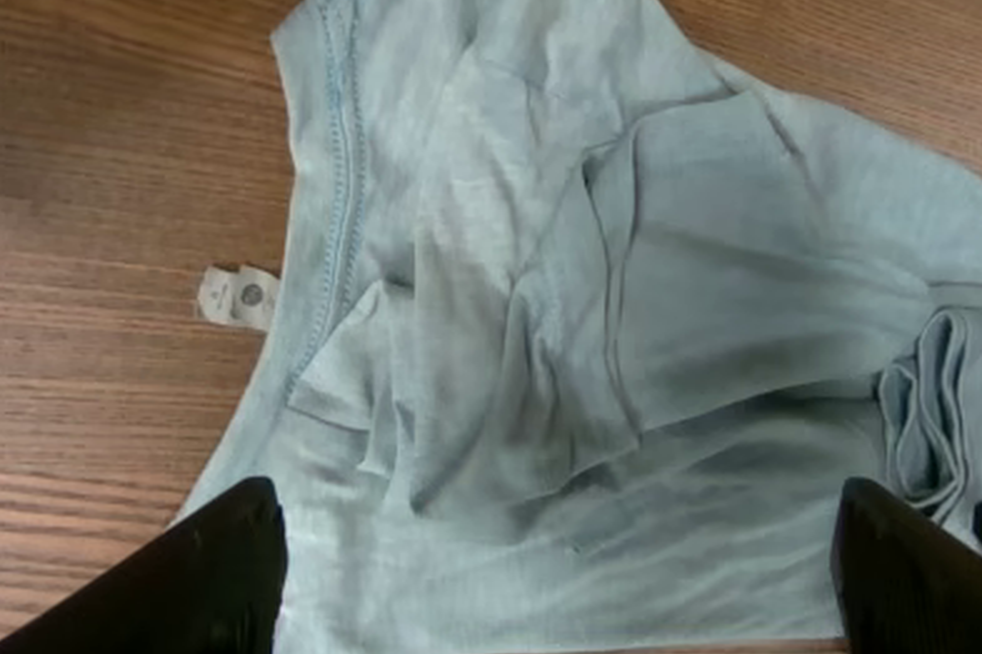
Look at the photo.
In this image, is the small white tag @ 233,295 narrower than 10 millimeters? Yes or no? no
The small white tag @ 233,295 from the shirt @ 715,280, distance, in mm? roughly 157 millimeters
